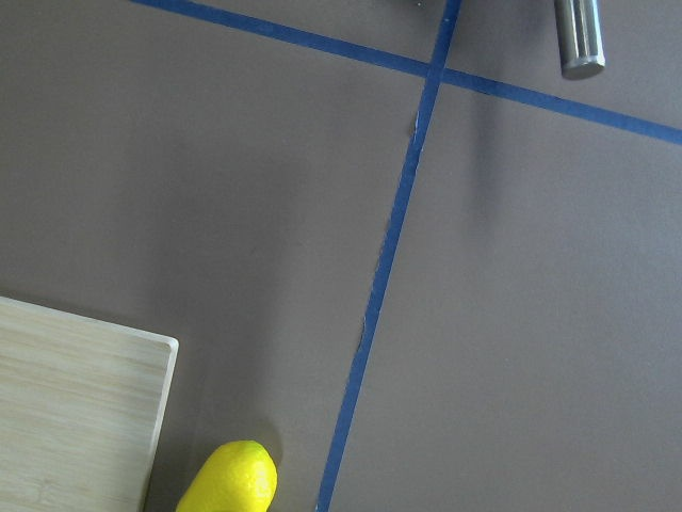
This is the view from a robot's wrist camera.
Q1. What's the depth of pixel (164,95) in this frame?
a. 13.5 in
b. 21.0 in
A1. a. 13.5 in

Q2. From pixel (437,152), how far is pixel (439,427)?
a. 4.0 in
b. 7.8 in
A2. b. 7.8 in

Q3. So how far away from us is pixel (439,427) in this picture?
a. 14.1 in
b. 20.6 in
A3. a. 14.1 in

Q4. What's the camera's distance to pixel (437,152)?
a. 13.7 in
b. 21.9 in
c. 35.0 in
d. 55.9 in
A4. a. 13.7 in

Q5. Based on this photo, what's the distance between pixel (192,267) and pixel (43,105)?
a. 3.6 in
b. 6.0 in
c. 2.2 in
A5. b. 6.0 in

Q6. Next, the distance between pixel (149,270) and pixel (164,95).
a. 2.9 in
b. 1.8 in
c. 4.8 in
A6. c. 4.8 in

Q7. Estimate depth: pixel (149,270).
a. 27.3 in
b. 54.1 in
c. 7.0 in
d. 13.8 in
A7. d. 13.8 in

